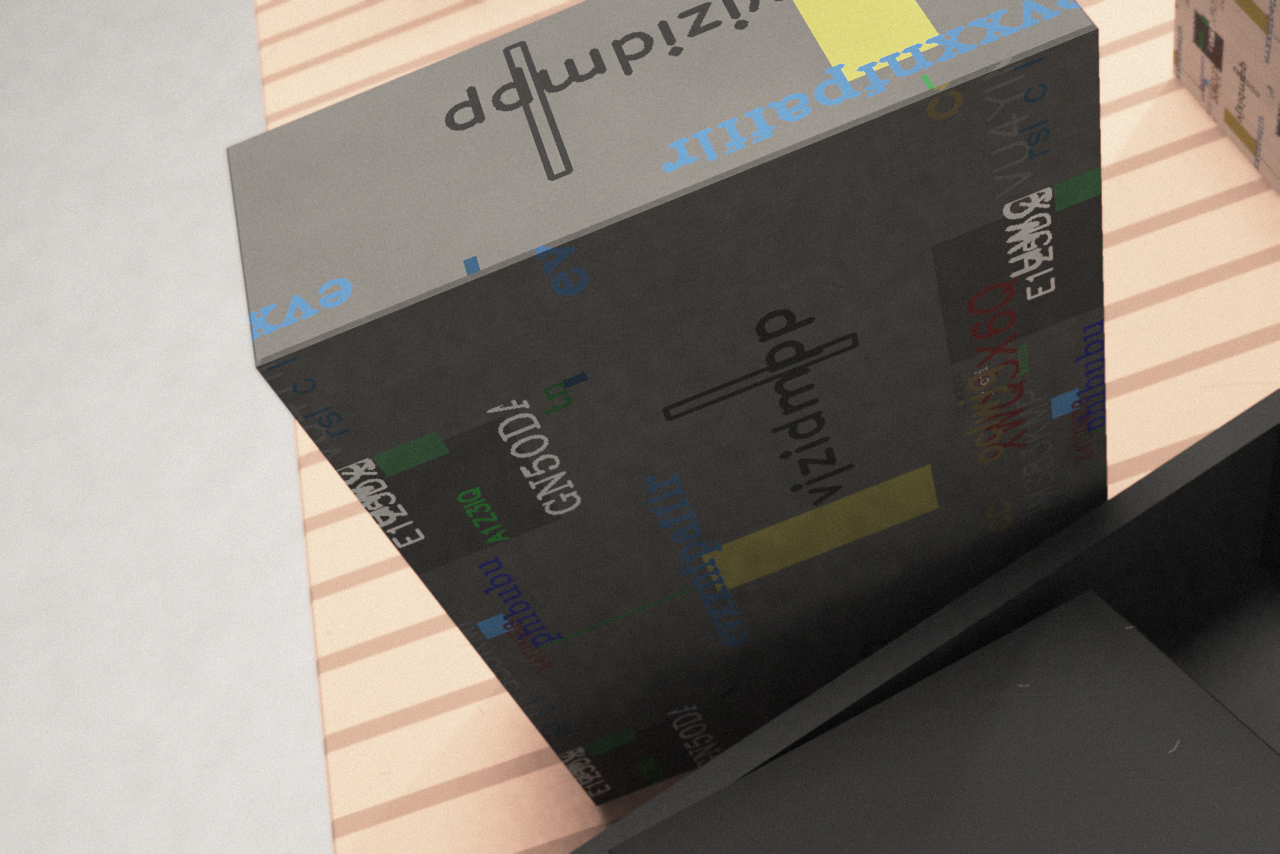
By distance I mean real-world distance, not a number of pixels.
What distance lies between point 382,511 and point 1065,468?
0.172 m

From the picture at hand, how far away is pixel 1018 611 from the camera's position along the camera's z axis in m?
0.366

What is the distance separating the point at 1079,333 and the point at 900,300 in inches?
2.02

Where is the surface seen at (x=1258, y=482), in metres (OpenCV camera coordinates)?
(0.165, 0.015, 0.386)

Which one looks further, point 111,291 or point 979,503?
point 111,291

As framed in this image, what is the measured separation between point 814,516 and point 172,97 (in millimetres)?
2089

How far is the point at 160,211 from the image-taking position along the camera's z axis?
2068 mm

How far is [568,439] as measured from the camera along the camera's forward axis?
0.305 meters

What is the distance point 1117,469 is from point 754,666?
14.3cm

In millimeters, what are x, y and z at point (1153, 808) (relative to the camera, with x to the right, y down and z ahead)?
(107, 79, 302)

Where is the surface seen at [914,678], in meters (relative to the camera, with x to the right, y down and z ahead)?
(0.069, 0.063, 0.362)

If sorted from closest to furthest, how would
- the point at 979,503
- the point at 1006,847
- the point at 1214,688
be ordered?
the point at 1006,847 < the point at 979,503 < the point at 1214,688

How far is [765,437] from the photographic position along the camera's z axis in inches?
12.71

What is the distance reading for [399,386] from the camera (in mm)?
280

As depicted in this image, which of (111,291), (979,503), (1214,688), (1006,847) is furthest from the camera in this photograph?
(111,291)

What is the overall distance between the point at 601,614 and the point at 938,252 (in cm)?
12.6

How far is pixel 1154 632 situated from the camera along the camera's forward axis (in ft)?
1.377

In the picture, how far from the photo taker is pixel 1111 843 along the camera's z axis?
0.298 meters

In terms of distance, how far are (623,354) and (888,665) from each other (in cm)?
11.9

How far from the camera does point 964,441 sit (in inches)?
13.57

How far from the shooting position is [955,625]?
1.179 ft
